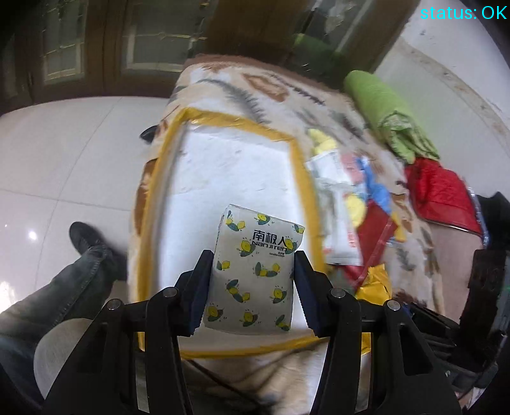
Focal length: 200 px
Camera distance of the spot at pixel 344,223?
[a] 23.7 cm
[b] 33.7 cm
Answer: [a]
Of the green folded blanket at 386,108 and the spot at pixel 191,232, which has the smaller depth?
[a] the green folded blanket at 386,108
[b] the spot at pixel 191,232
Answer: [b]
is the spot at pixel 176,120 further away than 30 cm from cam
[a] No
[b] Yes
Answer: [a]
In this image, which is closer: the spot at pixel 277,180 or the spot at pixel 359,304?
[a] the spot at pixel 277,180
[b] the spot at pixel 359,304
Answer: [b]
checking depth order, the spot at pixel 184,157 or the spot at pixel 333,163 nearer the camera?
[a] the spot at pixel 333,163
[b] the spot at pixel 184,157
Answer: [b]
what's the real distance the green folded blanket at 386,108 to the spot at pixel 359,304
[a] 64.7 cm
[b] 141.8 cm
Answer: [a]
